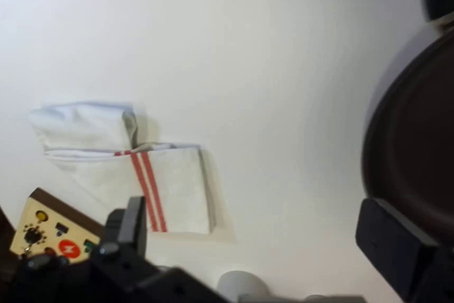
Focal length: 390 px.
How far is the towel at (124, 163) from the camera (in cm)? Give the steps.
True size ~ 29.5 cm
Edges: (31, 113), (209, 209)
Apparent size = sqrt((209 - 31)**2 + (209 - 113)**2) = 202 px
Depth = focal length * true size / apparent size = 390 * 29.5 / 202 = 57.0 cm
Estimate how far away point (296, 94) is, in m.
0.458
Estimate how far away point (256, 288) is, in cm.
60.3
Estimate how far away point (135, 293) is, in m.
0.096
